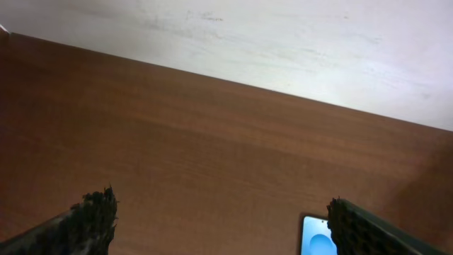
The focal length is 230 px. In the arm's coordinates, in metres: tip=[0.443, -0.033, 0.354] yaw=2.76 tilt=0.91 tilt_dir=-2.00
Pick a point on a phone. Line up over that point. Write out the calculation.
Phone: at (318, 245)
Going straight down, the gripper lands at: (212, 231)
Offset right in the picture: about 0.198 m
Offset up in the picture: about -0.021 m
Picture right, in the arm's axes = (cos(yaw), sin(yaw)) = (cos(2.76), sin(2.76)) = (-0.928, 0.372)
Picture up, in the arm's axes = (-sin(yaw), cos(yaw)) = (-0.372, -0.928)
Move = offset right * picture right + offset up * picture up = 0.198 * (-0.928, 0.372) + (-0.021) * (-0.372, -0.928) = (-0.176, 0.093) m
Goal = tip + move = (0.443, -0.033) + (-0.176, 0.093) = (0.267, 0.060) m
Length of the move = sqrt((-0.176)^2 + 0.093^2) = 0.199 m
Lined up already (within 0.02 m)? 0.199 >= 0.02, so no
